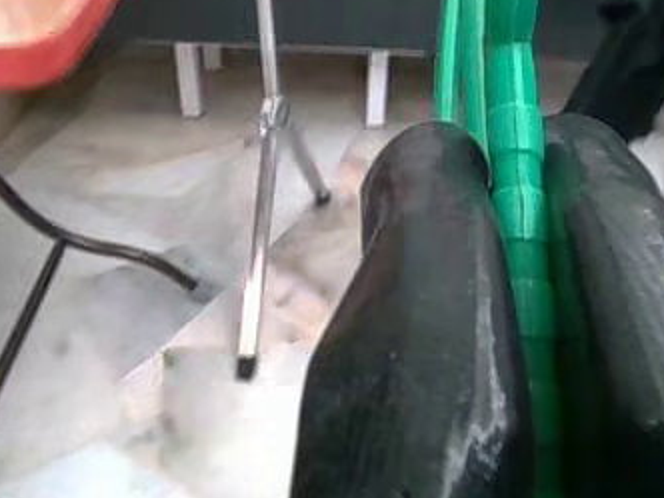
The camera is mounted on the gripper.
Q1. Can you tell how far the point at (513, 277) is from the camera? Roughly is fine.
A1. 8cm

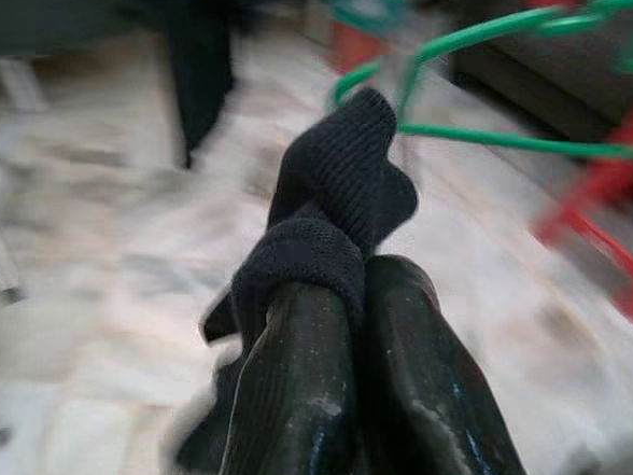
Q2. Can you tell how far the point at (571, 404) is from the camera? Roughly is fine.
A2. 90cm

